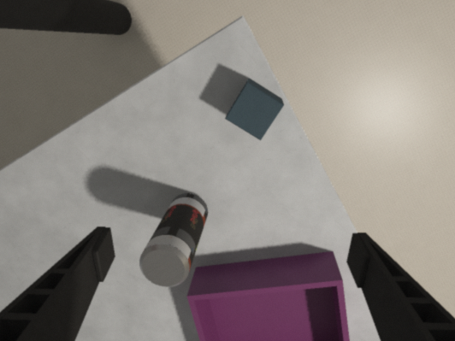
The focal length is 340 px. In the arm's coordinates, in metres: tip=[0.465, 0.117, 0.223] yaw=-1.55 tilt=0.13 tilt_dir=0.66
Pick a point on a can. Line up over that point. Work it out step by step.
Can: at (174, 242)
Going straight down, the gripper lands at: (252, 114)
Gap right in the image ≈ -0.073 m
Gap up in the image ≈ -0.122 m
Image right, in the arm's axes = (cos(yaw), sin(yaw)) = (cos(-1.55), sin(-1.55)) = (0.021, -1.000)
Image up, in the arm's axes = (-sin(yaw), cos(yaw)) = (1.000, 0.021)
Move = gap right × image right + gap up × image up = -0.073 × (0.021, -1.000) + (-0.122) × (1.000, 0.021) = (-0.124, 0.070) m
Target = tip + move = (0.465, 0.117) + (-0.124, 0.070) = (0.341, 0.187) m
Distance to move = √((-0.124)² + 0.070²) = 0.142 m
Lined up before moving (within 0.02 m)? 0.142 ≥ 0.02, so no
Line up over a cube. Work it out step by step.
Cube: at (255, 108)
Going straight down, the gripper lands at: (252, 114)
Gap right in the image ≈ 0.003 m
Gap up in the image ≈ 0.006 m
Image right, in the arm's axes = (cos(yaw), sin(yaw)) = (cos(-1.55), sin(-1.55)) = (0.021, -1.000)
Image up, in the arm's axes = (-sin(yaw), cos(yaw)) = (1.000, 0.021)
Move = gap right × image right + gap up × image up = 0.003 × (0.021, -1.000) + 0.006 × (1.000, 0.021) = (0.006, -0.003) m
Target = tip + move = (0.465, 0.117) + (0.006, -0.003) = (0.471, 0.114) m
Distance to move = √(0.006² + (-0.003)²) = 0.007 m
Lined up before moving (within 0.02 m)? 0.007 < 0.02, so yes
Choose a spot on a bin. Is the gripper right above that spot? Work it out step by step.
Bin: at (272, 316)
Going straight down, the gripper lands at: (252, 114)
Gap right in the image ≈ 0.043 m
Gap up in the image ≈ -0.319 m
Image right, in the arm's axes = (cos(yaw), sin(yaw)) = (cos(-1.55), sin(-1.55)) = (0.021, -1.000)
Image up, in the arm's axes = (-sin(yaw), cos(yaw)) = (1.000, 0.021)
Move = gap right × image right + gap up × image up = 0.043 × (0.021, -1.000) + (-0.319) × (1.000, 0.021) = (-0.318, -0.050) m
Target = tip + move = (0.465, 0.117) + (-0.318, -0.050) = (0.147, 0.067) m
Distance to move = √((-0.318)² + (-0.050)²) = 0.322 m
Lined up (within 0.02 m)? 0.322 ≥ 0.02, so no
